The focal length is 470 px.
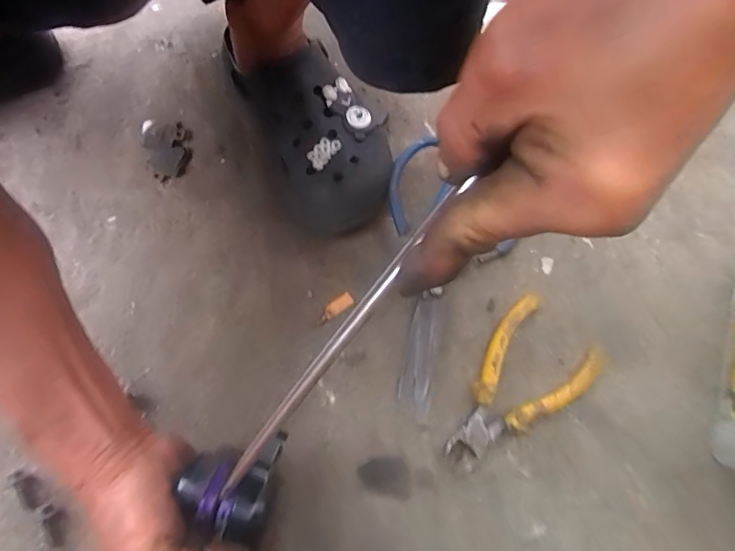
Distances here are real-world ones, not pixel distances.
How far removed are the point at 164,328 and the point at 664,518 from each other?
401mm

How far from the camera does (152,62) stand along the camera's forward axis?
1.580 ft

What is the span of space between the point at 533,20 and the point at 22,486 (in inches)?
16.29

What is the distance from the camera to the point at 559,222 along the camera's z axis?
12.8 centimetres

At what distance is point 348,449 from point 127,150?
339 mm

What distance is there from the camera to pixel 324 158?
0.370m

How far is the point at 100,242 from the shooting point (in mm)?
400

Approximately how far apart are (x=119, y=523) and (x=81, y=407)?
6.7 centimetres

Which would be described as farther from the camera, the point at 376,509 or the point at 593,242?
the point at 593,242

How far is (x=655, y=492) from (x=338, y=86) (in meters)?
0.394

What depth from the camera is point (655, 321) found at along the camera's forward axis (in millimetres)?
402

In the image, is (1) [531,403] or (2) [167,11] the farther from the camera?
(2) [167,11]

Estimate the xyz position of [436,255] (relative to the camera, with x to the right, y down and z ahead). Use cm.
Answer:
(2.4, -0.7, 16.3)

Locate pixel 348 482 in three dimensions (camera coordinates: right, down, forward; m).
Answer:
(-0.014, 0.153, 0.344)

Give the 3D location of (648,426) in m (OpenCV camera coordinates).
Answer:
(0.214, 0.115, 0.368)

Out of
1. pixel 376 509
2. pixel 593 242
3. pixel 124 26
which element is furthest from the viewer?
pixel 124 26

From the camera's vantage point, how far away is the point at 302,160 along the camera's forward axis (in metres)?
0.374

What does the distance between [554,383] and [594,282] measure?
102mm

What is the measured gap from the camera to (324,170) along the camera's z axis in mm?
366

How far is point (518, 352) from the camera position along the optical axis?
381 mm

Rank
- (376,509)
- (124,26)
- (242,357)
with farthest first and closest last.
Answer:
(124,26) > (242,357) > (376,509)

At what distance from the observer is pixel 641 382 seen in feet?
1.252

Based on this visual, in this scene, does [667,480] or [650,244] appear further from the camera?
[650,244]
